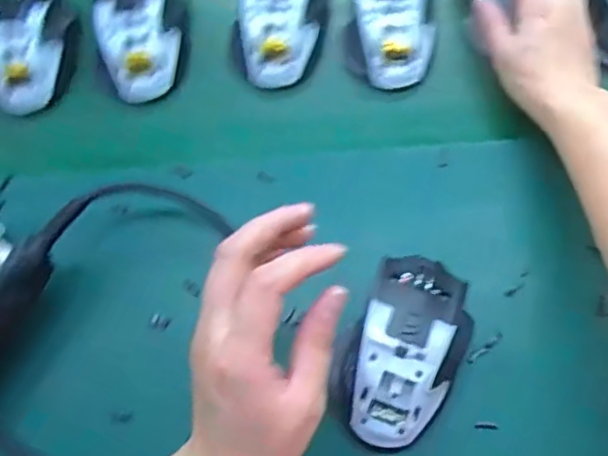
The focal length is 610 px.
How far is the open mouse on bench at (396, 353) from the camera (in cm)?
37.8
